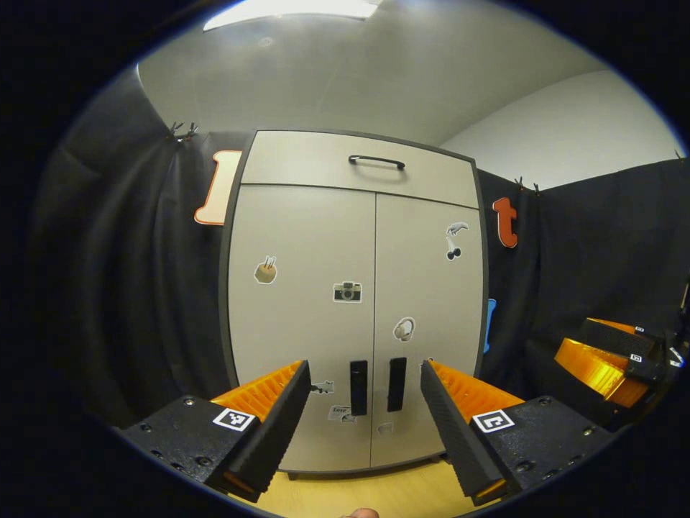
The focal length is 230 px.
sensor-to-pixel (330, 430) distance ... 312 mm
sensor-to-pale shoe cabinet near (311, 244) distance ... 353 mm
pixel (409, 168) depth from viewpoint ... 415 mm
can see the dark bar handle ... yes
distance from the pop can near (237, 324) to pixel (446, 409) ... no pop can visible
